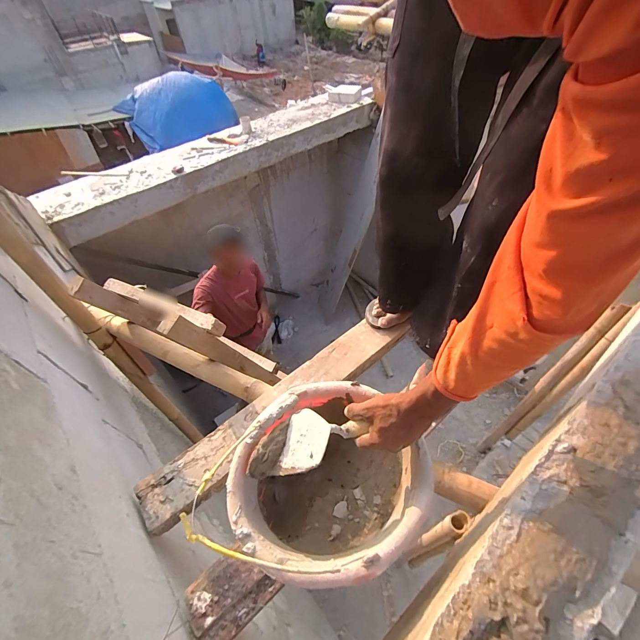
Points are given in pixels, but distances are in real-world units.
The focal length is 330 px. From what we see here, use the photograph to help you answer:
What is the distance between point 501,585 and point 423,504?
0.128m

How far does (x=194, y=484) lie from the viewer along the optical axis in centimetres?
66.0

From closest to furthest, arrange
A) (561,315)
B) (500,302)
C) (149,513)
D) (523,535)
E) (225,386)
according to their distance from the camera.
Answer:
1. (561,315)
2. (500,302)
3. (523,535)
4. (149,513)
5. (225,386)

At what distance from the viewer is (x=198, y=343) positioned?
31.95 inches

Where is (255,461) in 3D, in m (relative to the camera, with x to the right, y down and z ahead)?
(-0.094, 0.205, 0.476)

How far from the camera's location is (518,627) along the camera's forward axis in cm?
32.4

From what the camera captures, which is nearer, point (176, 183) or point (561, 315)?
point (561, 315)

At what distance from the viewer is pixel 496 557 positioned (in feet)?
1.221

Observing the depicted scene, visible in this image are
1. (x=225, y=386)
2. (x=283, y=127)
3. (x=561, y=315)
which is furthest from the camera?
(x=283, y=127)

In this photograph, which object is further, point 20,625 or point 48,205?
point 48,205

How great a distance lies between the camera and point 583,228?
0.755ft

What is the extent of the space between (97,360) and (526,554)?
121.3 cm

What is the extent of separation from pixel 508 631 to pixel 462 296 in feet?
1.366

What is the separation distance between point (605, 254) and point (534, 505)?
1.072 feet

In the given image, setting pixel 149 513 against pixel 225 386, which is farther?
pixel 225 386

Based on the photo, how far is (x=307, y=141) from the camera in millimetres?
2416

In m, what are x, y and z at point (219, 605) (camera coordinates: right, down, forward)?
(-0.166, 0.474, 0.544)

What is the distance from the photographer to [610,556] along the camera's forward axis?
1.200ft

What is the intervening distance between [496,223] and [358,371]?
49.4 centimetres

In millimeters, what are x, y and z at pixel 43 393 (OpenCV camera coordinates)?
(-499, 132, 590)

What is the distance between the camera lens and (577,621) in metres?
0.332

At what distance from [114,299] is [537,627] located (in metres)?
1.092

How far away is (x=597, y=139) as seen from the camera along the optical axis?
0.186 metres
